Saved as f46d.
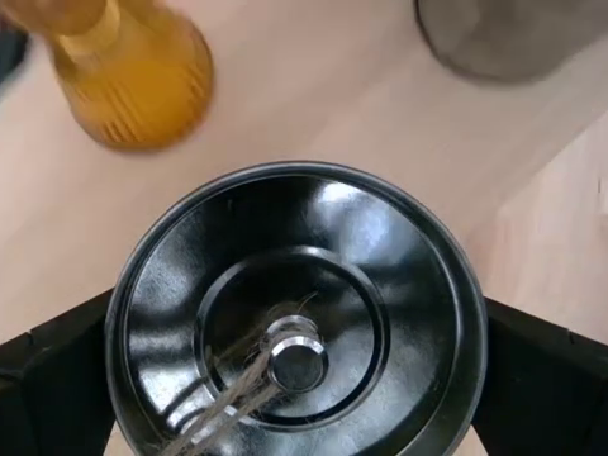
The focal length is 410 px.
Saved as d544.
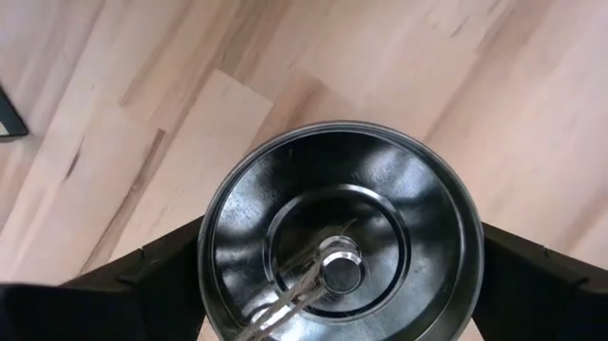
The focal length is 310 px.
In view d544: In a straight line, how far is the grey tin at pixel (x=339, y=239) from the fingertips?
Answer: 2.6 centimeters
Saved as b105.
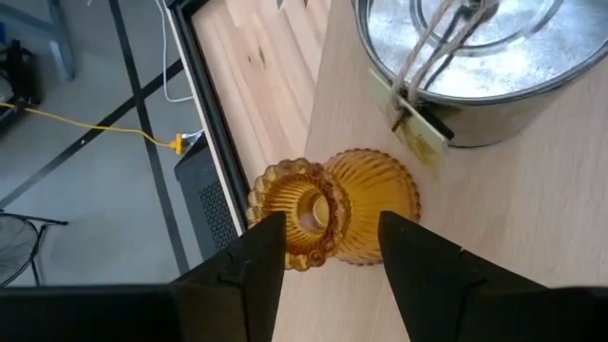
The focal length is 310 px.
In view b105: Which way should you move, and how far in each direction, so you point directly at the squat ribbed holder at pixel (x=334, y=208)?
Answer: Left: 0.0 centimeters; up: 0.6 centimeters
